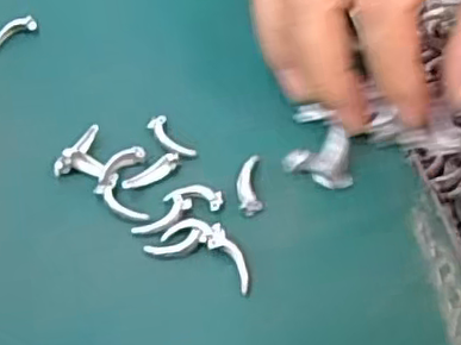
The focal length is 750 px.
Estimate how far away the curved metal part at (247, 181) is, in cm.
25.1
